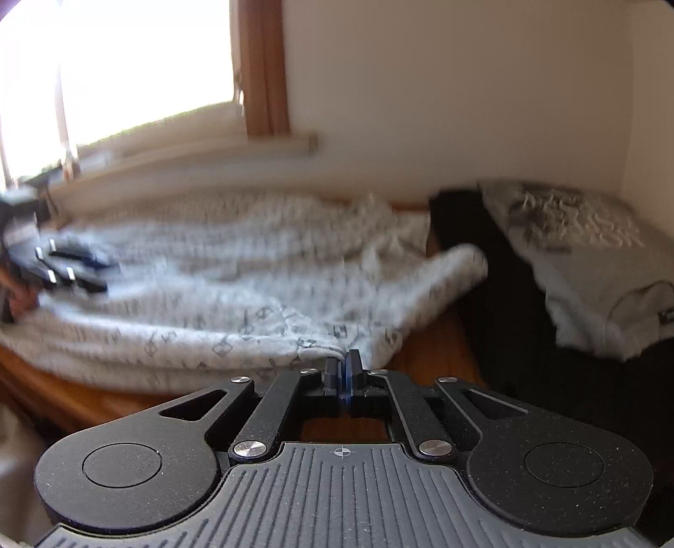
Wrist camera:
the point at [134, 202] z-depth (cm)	53.6
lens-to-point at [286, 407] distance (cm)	7.1
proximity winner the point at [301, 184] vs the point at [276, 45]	point at [276, 45]
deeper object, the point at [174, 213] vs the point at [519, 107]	point at [174, 213]
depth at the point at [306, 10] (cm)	33.9
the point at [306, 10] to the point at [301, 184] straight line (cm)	29.2
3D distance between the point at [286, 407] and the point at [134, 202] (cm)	65.9
